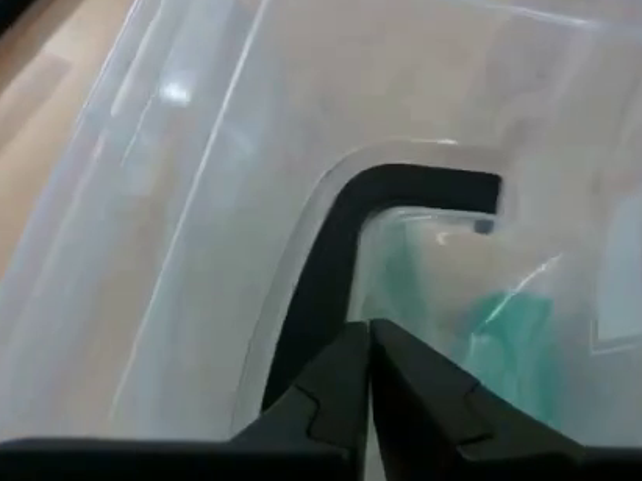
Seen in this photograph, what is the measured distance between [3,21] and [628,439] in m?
0.43

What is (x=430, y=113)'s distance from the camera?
0.30 metres

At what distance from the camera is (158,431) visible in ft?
0.81

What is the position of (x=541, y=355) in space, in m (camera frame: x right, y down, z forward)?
(0.109, 0.057, 0.250)

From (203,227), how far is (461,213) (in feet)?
0.46

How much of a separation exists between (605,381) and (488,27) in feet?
0.71

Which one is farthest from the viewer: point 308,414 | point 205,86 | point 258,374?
point 205,86

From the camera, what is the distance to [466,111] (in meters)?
0.30

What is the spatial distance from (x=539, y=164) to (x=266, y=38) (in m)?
0.18

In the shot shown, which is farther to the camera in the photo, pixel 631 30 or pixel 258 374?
pixel 631 30

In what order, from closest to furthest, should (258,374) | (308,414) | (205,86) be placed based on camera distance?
(308,414) → (258,374) → (205,86)

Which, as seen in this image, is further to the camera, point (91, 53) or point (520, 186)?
point (91, 53)

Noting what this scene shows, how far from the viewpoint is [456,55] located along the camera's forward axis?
1.026 feet

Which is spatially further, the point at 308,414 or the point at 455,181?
the point at 455,181

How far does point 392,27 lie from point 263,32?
8.2cm

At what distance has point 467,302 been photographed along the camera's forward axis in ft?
0.85

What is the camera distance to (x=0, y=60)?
12.62 inches

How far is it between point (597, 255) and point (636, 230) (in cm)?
2.7

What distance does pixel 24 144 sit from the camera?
11.84 inches

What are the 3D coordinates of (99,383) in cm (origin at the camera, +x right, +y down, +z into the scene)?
(-11.4, 7.3, 25.5)

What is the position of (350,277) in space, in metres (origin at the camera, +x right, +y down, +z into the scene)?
(0.015, 0.019, 0.265)

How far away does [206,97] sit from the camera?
1.008 feet

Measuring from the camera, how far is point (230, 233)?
279 millimetres
